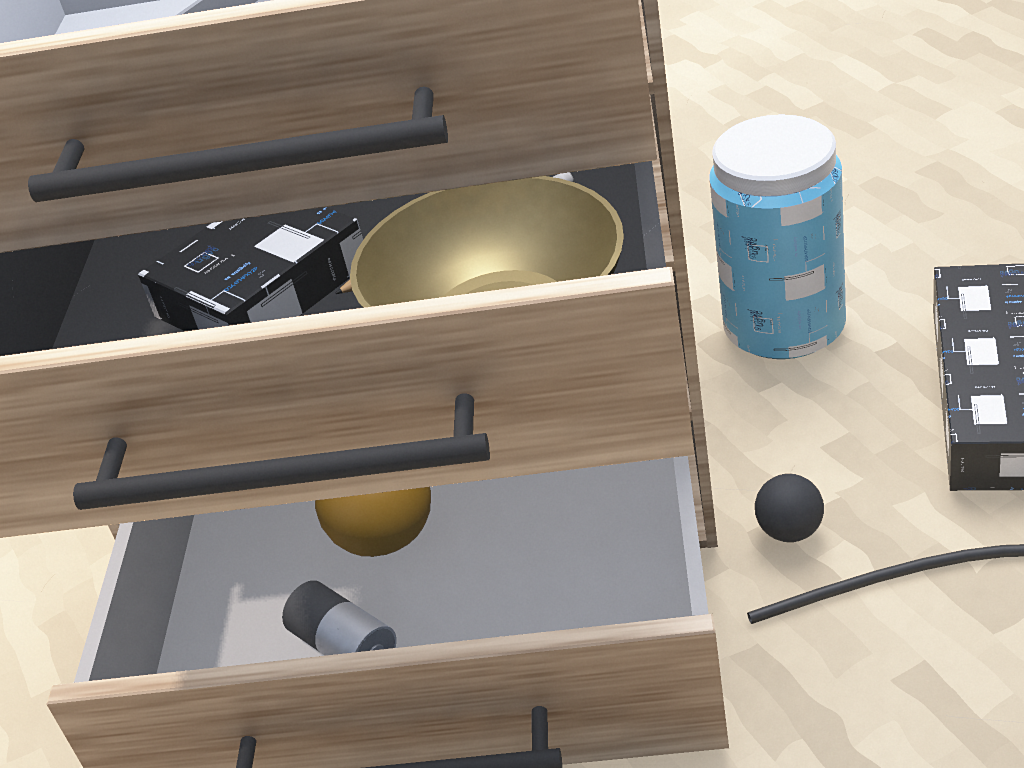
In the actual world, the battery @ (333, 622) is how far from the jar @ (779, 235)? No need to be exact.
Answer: 14 inches
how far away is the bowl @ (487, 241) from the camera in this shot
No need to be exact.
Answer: 29 inches
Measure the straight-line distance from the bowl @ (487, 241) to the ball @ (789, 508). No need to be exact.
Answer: 9 inches
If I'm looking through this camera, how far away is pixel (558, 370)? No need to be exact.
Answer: 24 inches
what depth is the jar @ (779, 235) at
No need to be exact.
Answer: 36 inches
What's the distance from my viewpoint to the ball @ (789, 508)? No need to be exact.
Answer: 33 inches
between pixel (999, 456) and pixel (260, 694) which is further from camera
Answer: Pixel (999, 456)
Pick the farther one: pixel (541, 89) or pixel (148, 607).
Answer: Pixel (148, 607)
